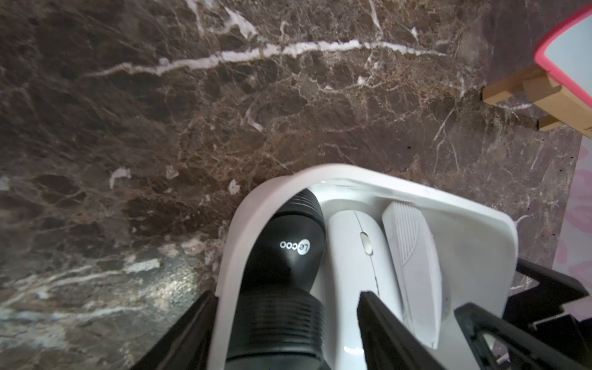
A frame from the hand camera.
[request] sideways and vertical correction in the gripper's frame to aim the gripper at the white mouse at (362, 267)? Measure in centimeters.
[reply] right by 5; down by 2
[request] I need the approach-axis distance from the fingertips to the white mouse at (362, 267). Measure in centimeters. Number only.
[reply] 4
